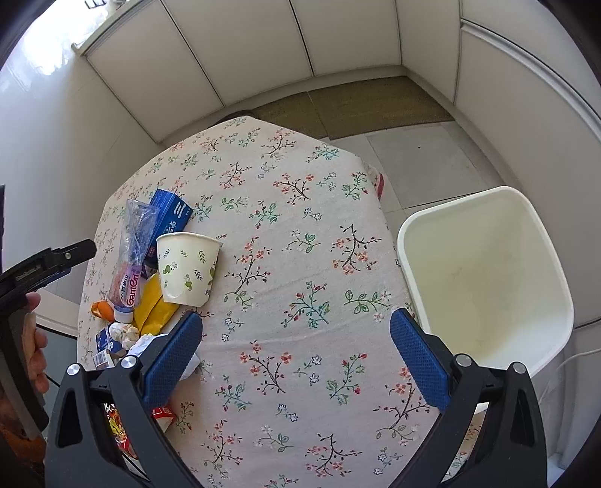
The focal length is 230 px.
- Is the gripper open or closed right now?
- The gripper is open.
- Quick one: depth of the spot at column 351, row 65 in cm? Format: JSON
- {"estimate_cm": 71.4}
- Compared with the white bin at column 485, row 278, is the spot at column 419, row 256 closer to the camera? Format: JSON
- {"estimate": true}
- Which is at a greater distance from the camera, the cup at column 186, row 268 or the brown mat at column 357, row 105? Format: JSON
- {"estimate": "brown mat"}
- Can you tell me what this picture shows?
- A gripper reaches over a table covered with a floral cloth, with a patterned paper cup and assorted packaging on the left and an empty whitish bin on the right.
- Of the spot at column 469, row 202 and the spot at column 119, row 121, which sits deeper in the scene? Format: JSON
- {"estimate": "spot at column 119, row 121"}
